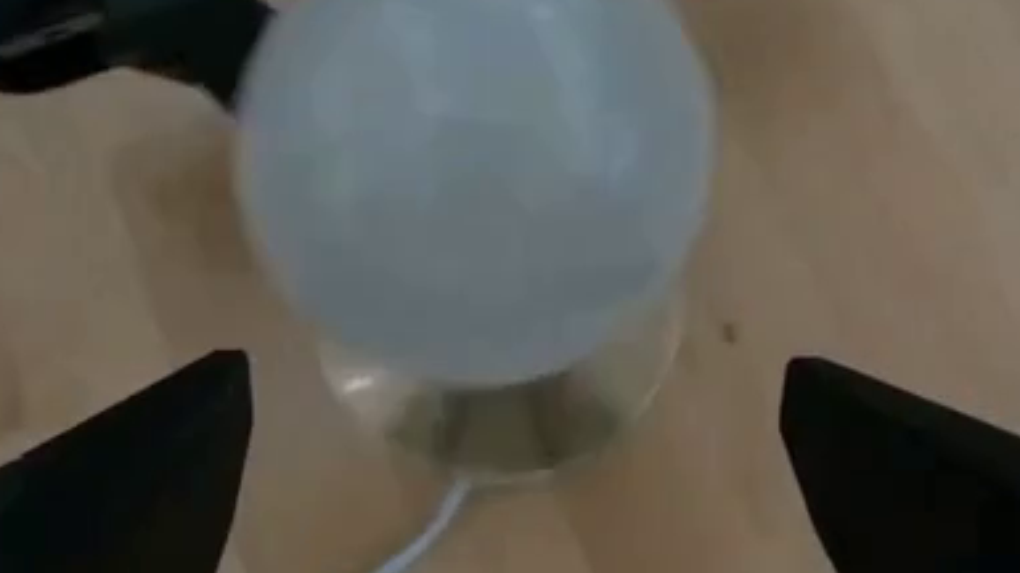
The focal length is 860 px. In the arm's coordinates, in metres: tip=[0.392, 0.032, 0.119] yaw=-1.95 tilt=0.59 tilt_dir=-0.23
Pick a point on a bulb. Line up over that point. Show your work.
Bulb: at (475, 110)
Going straight down, the gripper lands at: (518, 375)
Gap right in the picture ≈ -0.004 m
Gap up in the picture ≈ 0.030 m
Picture right, in the arm's axes = (cos(yaw), sin(yaw)) = (cos(-1.95), sin(-1.95)) = (-0.370, -0.929)
Picture up, in the arm's axes = (-sin(yaw), cos(yaw)) = (0.929, -0.370)
Move = gap right × picture right + gap up × picture up = -0.004 × (-0.370, -0.929) + 0.030 × (0.929, -0.370) = (0.029, -0.007) m
Goal = tip + move = (0.392, 0.032) + (0.029, -0.007) = (0.421, 0.025) m
Length of the move = √(0.029² + (-0.007)²) = 0.030 m
Already lined up (within 0.02 m)? 0.030 ≥ 0.02, so no
